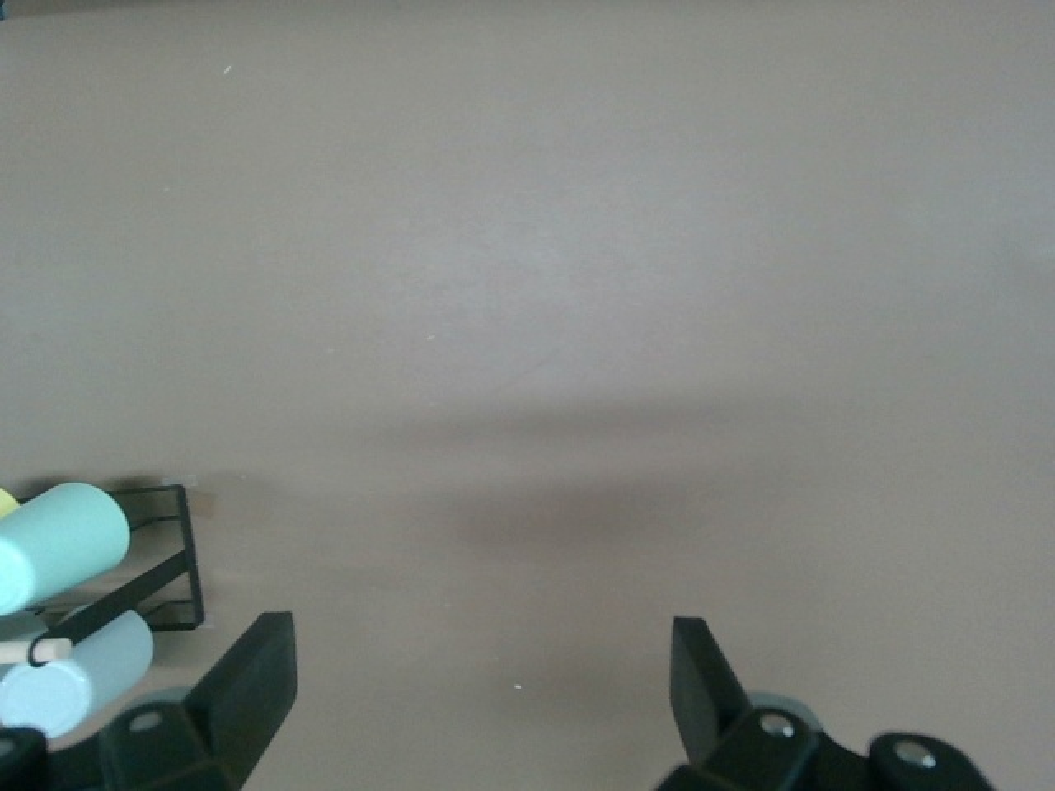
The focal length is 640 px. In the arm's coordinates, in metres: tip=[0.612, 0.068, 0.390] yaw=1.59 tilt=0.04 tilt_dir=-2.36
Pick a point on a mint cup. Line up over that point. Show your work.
Mint cup: at (66, 536)
Spot straight below the gripper: (528, 428)
Error right in the picture ≈ -0.319 m
Error up in the picture ≈ -0.057 m
Picture right, in the arm's axes = (cos(yaw), sin(yaw)) = (cos(1.59), sin(1.59)) = (-0.019, 1.000)
Picture up, in the arm's axes = (-sin(yaw), cos(yaw)) = (-1.000, -0.019)
Move = error right × picture right + error up × picture up = -0.319 × (-0.019, 1.000) + (-0.057) × (-1.000, -0.019) = (0.063, -0.318) m
Goal = tip + move = (0.612, 0.068) + (0.063, -0.318) = (0.675, -0.250) m
Length of the move = √(0.063² + (-0.318)²) = 0.324 m
Already lined up (within 0.02 m)? 0.324 ≥ 0.02, so no
